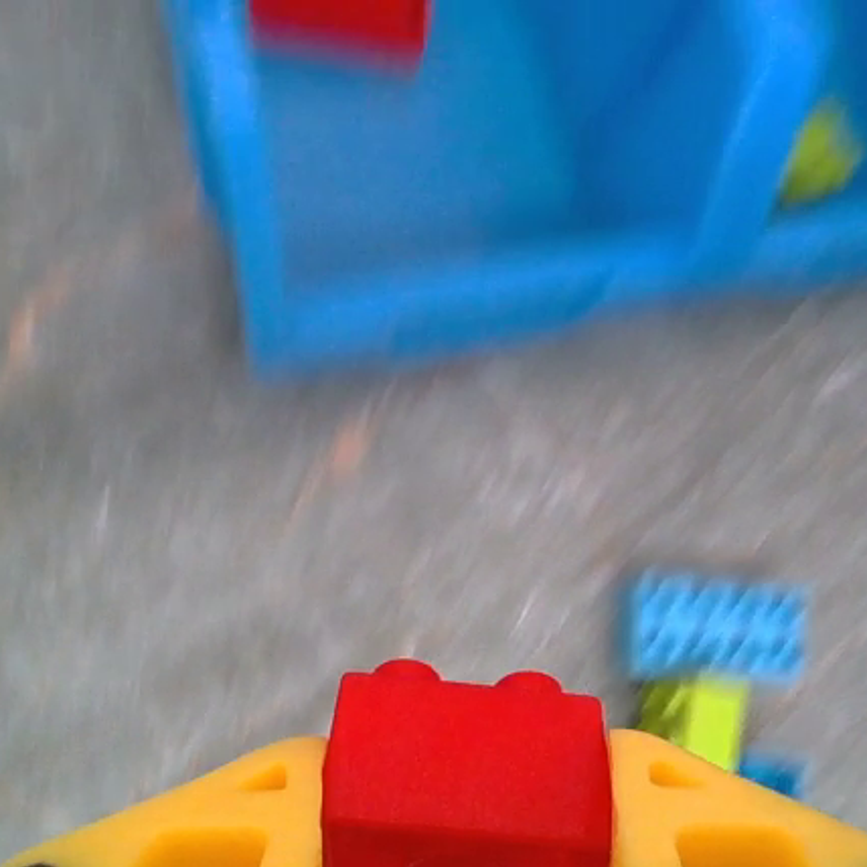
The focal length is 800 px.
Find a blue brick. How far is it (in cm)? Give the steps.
Pixel: (691, 622)
Edges: (713, 672), (714, 577)
Span in the image = √((714 - 713)² + (672 - 577)²) = 95 px
Real span ≈ 3.3 cm
Depth = focal length × real span / span in the image = 800 × 3.3 / 95 = 27.8 cm
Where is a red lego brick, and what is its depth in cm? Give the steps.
Pixel: (466, 809)
Edges: (323, 816), (610, 816)
Span in the image = 610 - 323 = 287 px
Real span ≈ 2.7 cm
Depth = focal length × real span / span in the image = 800 × 2.7 / 287 = 7.5 cm
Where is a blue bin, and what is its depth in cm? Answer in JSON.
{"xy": [578, 161], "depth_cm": 30.7}
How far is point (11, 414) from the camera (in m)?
0.257
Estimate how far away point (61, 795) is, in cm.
24.0
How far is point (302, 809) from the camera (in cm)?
7.4
